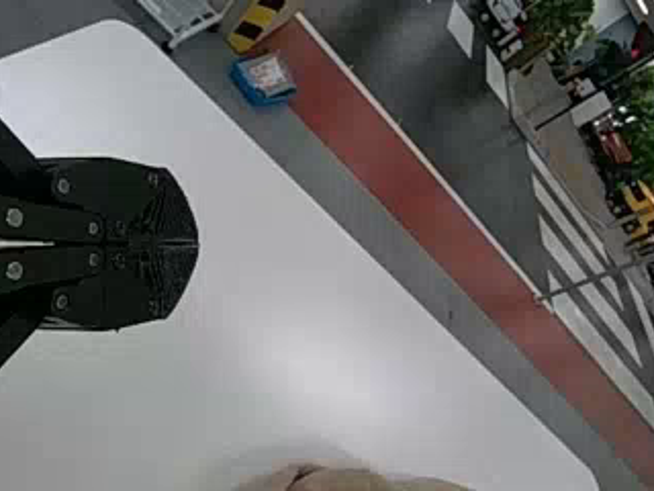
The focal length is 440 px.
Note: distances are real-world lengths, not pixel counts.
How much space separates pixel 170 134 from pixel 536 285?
3.819m

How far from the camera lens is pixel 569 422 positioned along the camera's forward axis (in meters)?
2.928

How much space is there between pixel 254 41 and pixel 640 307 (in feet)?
23.554

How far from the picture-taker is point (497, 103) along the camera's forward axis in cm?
605.7

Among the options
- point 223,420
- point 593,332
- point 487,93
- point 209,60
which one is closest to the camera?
point 223,420

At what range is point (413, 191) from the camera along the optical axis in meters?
2.863

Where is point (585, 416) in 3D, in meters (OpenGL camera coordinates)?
(1.926, -1.273, -3.197)

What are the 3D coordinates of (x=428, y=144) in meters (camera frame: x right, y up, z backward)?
(0.801, 0.798, -3.459)

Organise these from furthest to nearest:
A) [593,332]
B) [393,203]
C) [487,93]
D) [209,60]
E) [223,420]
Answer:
[487,93]
[593,332]
[393,203]
[209,60]
[223,420]

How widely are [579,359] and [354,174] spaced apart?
8.972ft

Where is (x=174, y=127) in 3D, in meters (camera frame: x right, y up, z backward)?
(-0.182, 0.141, -0.536)

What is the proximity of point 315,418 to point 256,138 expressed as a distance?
1.639 metres

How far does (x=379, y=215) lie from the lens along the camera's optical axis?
2.402 m

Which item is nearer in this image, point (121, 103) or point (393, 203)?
point (121, 103)

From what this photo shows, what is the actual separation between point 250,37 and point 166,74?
5.785ft

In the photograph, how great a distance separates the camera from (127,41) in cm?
54.0

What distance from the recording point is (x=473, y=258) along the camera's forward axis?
3044 mm

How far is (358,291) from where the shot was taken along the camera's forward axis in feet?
2.108

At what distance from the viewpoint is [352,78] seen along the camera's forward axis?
2995 mm

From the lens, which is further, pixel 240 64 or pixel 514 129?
pixel 514 129

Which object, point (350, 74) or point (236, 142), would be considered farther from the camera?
point (350, 74)

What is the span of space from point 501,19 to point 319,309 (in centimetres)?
945.6

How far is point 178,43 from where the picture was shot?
1889 millimetres
